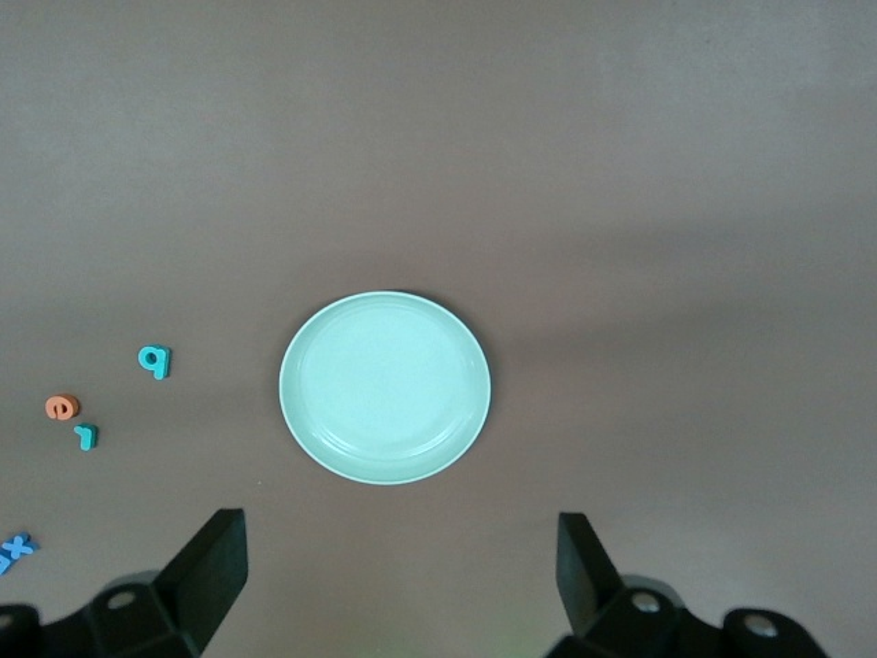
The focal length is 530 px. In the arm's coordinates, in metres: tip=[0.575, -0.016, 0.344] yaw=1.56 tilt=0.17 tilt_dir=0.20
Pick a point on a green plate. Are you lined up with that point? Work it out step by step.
Green plate: at (385, 388)
Where the gripper would land: (412, 298)
Error right in the picture ≈ -0.029 m
Error up in the picture ≈ -0.094 m
Picture right, in the arm's axes = (cos(yaw), sin(yaw)) = (cos(1.56), sin(1.56)) = (0.011, 1.000)
Picture up, in the arm's axes = (-sin(yaw), cos(yaw)) = (-1.000, 0.011)
Move = error right * picture right + error up * picture up = -0.029 * (0.011, 1.000) + (-0.094) * (-1.000, 0.011) = (0.094, -0.030) m
Target = tip + move = (0.575, -0.016) + (0.094, -0.030) = (0.669, -0.046) m
Distance to move = sqrt(0.094^2 + (-0.030)^2) = 0.099 m
Lined up (within 0.02 m)? 0.099 >= 0.02, so no
